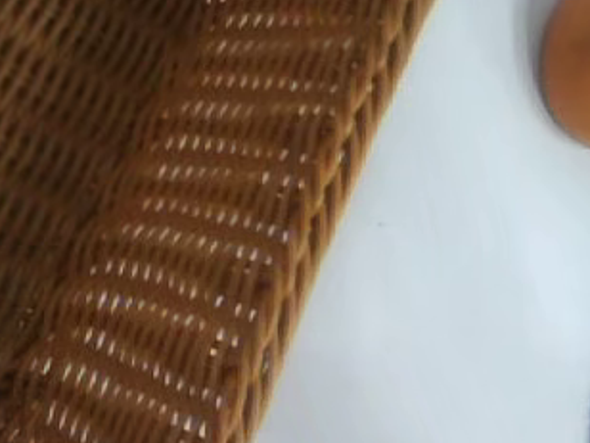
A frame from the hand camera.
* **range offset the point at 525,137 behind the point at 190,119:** 14 centimetres
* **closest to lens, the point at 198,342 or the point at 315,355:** the point at 198,342
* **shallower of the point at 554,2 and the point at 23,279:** the point at 23,279
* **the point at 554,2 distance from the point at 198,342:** 28 centimetres
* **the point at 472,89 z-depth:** 43 centimetres
